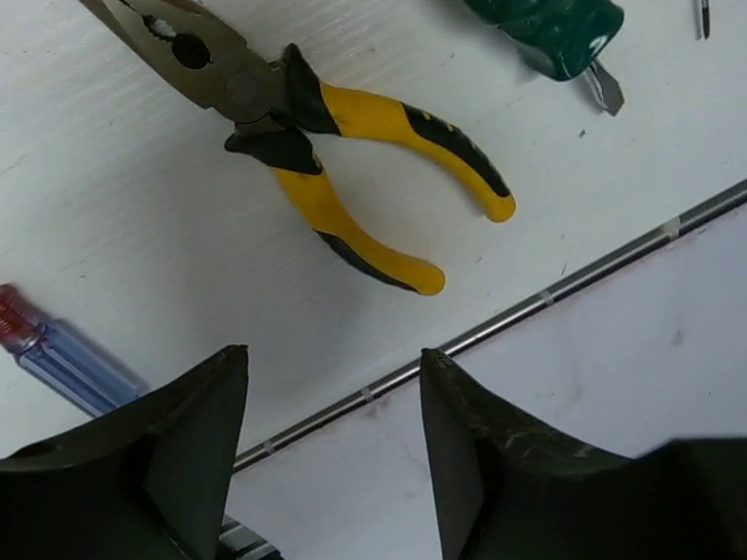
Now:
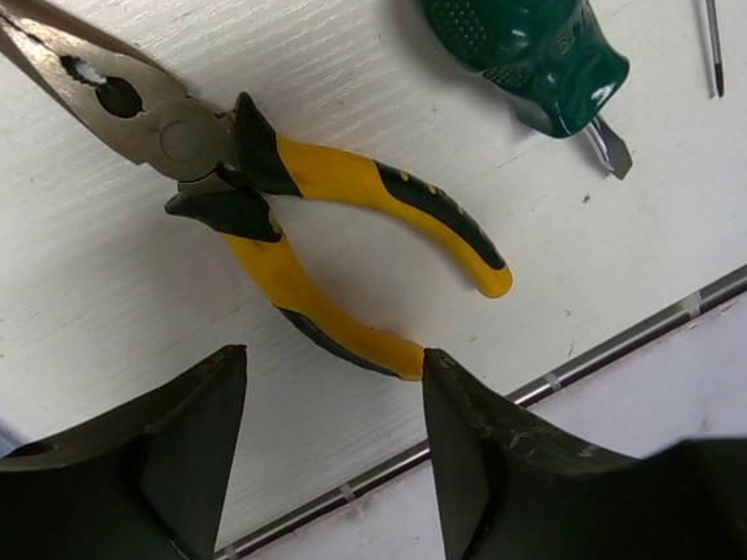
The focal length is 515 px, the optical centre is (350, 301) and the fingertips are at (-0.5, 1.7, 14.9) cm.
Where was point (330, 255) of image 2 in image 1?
[360, 184]
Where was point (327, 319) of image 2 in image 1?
[357, 240]
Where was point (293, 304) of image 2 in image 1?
[328, 228]
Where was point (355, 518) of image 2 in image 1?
[375, 416]
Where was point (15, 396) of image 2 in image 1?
[94, 311]
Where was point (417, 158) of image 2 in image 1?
[436, 98]
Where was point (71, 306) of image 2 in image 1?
[141, 231]
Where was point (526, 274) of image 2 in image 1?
[528, 201]
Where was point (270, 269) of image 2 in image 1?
[311, 198]
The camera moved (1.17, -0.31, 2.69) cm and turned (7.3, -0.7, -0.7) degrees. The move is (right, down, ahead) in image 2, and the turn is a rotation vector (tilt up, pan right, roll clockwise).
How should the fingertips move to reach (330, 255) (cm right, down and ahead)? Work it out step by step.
Match in image 1: (360, 184)
Lens distortion: small
Without the rotation = (360, 184) rotated by (-7.3, 0.7, 0.7) degrees = (367, 252)
Disparity in x = 367 - 330 = 37 px
Pixels from centre = 367 - 350 = 17 px
Depth = (focal length * move right - pixels from centre * move ahead) / disparity = (515 * 1.17 - 17 * 2.69) / 37 = (602.55 - 45.73) / 37 = 556.82 / 37 = 15.0 cm
Right of the camera = (x - centre x) * depth / focal length = (330 - 350) * 15.0 / 515 = -0.6 cm
Down from the camera = (y - centre y) * depth / focal length = (255 - 301) * 15.0 / 515 = -1.3 cm
Offset = (right, down, depth) - fingertips = (-0.6, -1.3, 15.0) - (-0.5, 1.7, 14.9) = (-0.1, -3.0, 0.1) cm
Between the fingers? no
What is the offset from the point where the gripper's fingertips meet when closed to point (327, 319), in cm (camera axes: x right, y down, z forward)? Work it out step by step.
Match in image 1: (357, 240)
Lens distortion: small
Without the rotation = (357, 240) rotated by (-7.3, 0.7, 0.7) degrees = (364, 306)
Disparity in x = 364 - 327 = 37 px
Pixels from centre = 364 - 350 = 14 px
Depth = (focal length * move right - pixels from centre * move ahead) / disparity = (515 * 1.17 - 14 * 2.69) / 37 = (602.55 - 37.66) / 37 = 564.89 / 37 = 15.3 cm
Right of the camera = (x - centre x) * depth / focal length = (327 - 350) * 15.3 / 515 = -0.7 cm
Down from the camera = (y - centre y) * depth / focal length = (319 - 301) * 15.3 / 515 = 0.5 cm
Offset = (right, down, depth) - fingertips = (-0.7, 0.5, 15.3) - (-0.5, 1.7, 14.9) = (-0.2, -1.2, 0.4) cm
Between the fingers? maybe
